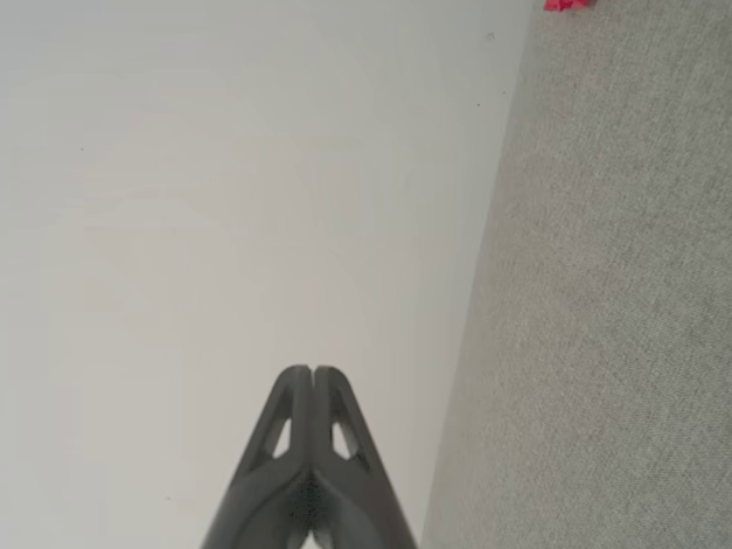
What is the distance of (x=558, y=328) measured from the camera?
0.27 m

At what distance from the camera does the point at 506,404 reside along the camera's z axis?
328mm

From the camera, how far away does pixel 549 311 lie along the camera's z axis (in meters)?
0.28

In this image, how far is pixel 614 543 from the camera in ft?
0.72

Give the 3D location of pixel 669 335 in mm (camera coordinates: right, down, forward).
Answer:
(98, 20, 196)

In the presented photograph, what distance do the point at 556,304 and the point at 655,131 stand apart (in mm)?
91

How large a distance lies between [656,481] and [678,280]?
0.07 metres

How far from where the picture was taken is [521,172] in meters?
0.33

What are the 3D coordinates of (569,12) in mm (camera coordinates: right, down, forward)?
(95, -122, 279)

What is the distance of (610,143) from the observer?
0.24 metres

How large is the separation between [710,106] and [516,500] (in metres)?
0.21

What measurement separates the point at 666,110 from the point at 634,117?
1.7 cm

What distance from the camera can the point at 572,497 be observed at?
25.2cm

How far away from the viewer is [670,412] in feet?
0.64

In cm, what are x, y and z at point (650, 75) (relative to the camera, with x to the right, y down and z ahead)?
(9.9, -7.0, 21.1)

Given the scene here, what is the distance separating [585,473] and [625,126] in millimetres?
138

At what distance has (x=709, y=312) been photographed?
180mm
